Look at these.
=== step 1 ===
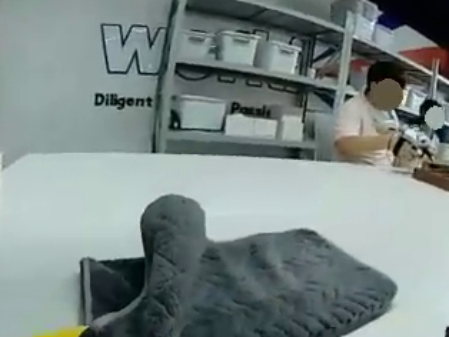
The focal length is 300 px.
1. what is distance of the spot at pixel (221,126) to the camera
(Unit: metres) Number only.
2.46
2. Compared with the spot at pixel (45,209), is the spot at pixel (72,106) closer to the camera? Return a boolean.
False
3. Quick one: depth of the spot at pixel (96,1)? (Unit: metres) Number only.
2.22
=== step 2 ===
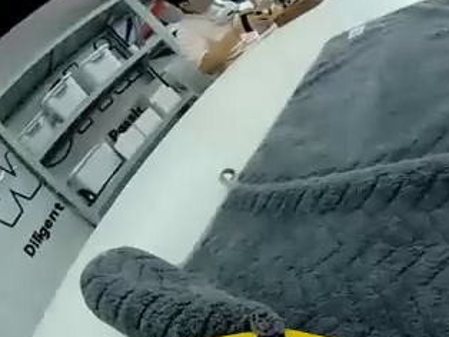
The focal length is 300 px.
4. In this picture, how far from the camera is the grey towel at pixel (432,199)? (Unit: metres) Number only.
0.14
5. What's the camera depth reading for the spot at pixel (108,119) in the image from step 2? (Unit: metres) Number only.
2.74
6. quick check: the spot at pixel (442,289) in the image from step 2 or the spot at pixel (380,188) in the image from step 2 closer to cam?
spot at pixel (442,289) in the image from step 2
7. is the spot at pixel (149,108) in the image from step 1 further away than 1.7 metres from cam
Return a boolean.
True
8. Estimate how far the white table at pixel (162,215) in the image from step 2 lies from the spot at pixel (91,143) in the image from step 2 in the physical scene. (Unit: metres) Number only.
2.43
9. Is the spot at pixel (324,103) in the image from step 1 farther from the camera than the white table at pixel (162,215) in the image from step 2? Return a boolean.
True
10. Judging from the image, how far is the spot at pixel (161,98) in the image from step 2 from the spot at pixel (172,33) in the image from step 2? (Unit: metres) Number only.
0.60
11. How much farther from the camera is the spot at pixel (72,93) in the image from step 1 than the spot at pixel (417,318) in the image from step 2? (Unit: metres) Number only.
2.22
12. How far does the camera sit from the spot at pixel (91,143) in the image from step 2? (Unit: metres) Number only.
2.61
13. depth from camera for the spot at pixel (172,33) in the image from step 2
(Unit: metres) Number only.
2.54
